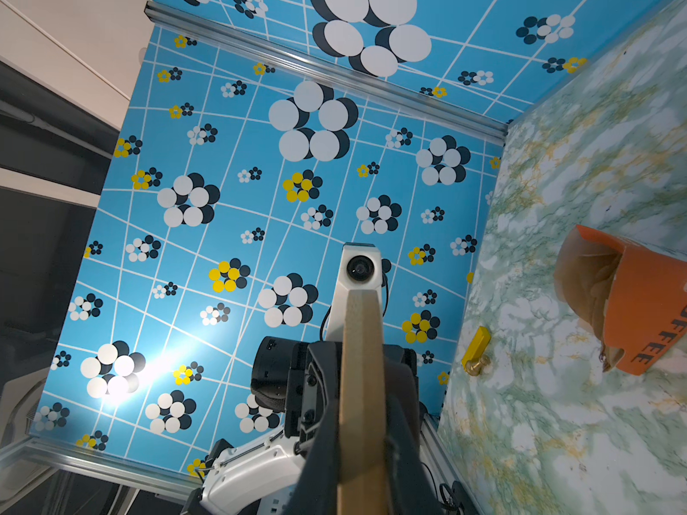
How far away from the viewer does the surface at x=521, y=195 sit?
0.568 meters
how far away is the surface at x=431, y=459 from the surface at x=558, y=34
0.836 meters
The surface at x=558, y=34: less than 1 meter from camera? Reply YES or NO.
YES
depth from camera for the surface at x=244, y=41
0.737 meters
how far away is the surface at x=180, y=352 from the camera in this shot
0.755 meters
